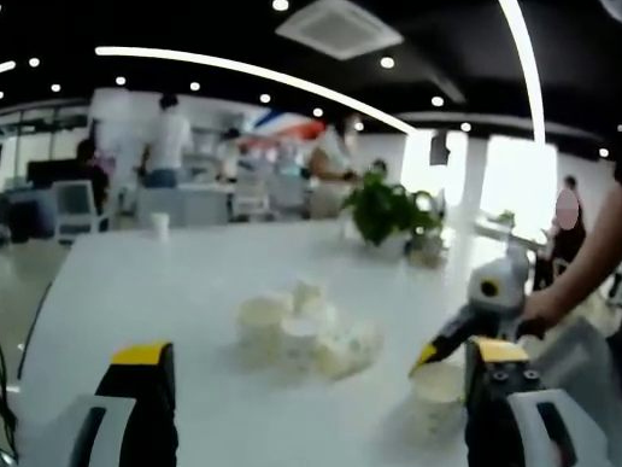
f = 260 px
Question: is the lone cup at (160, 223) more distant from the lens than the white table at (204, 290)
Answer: yes

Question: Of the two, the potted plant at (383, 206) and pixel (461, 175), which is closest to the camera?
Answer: the potted plant at (383, 206)

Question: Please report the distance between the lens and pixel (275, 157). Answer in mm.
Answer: about 5290 millimetres

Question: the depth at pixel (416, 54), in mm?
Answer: about 2590 millimetres

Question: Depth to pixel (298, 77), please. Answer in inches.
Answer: about 161.7 inches

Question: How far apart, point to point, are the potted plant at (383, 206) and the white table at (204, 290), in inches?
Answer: about 23.7 inches

